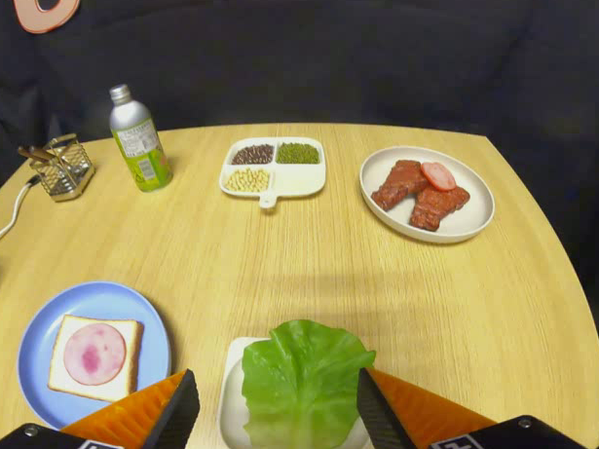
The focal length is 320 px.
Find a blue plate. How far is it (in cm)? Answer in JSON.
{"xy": [100, 299], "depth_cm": 33.6}
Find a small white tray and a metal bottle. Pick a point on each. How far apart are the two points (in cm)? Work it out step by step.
Small white tray: at (295, 179), depth ≈ 45.6 cm
Metal bottle: at (131, 124), depth ≈ 38.5 cm
Gap across the image ≈ 24.5 cm
Depth gap = 45.6 - 38.5 = 7.1 cm
Distance = √(gap across the image² + depth gap²) = √(24.5² + 7.1²) = 25.5 cm
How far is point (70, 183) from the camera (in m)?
0.484
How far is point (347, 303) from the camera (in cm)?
33.1
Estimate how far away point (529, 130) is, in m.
0.536
